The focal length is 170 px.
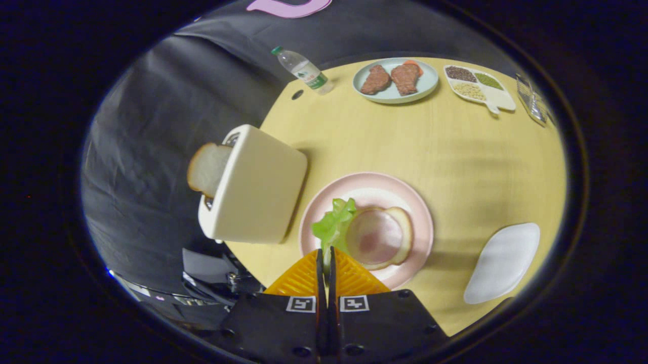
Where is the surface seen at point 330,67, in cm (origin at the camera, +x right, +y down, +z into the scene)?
(1.4, -60.4, 53.3)

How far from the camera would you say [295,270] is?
10.6 centimetres

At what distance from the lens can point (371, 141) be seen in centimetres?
29.2

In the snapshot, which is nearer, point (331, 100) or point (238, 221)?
point (238, 221)

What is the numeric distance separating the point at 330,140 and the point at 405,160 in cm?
17.3

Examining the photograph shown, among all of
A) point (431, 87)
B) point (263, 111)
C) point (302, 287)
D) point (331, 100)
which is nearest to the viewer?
point (302, 287)

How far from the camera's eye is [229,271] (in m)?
0.705

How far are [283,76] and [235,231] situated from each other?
81.4 centimetres

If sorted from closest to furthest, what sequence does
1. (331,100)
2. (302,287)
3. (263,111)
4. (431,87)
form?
(302,287) → (431,87) → (331,100) → (263,111)

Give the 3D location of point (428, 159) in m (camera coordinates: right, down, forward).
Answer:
(0.159, -0.053, 0.226)

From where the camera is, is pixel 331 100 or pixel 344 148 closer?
pixel 344 148

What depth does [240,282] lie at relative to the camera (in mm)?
649

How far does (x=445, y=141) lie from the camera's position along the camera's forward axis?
215 millimetres

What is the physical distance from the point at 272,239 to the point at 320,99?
445 mm

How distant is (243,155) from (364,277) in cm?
24.3

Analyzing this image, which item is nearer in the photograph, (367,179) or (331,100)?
(367,179)

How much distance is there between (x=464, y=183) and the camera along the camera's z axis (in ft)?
0.604

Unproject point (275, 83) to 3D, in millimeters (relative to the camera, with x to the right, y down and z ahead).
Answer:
(-272, -623, 655)

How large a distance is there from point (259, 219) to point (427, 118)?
1.229 feet

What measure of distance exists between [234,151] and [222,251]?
92.6 centimetres

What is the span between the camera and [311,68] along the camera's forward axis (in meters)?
0.320

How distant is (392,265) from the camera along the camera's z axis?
0.649 ft

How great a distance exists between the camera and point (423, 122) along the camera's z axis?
244mm
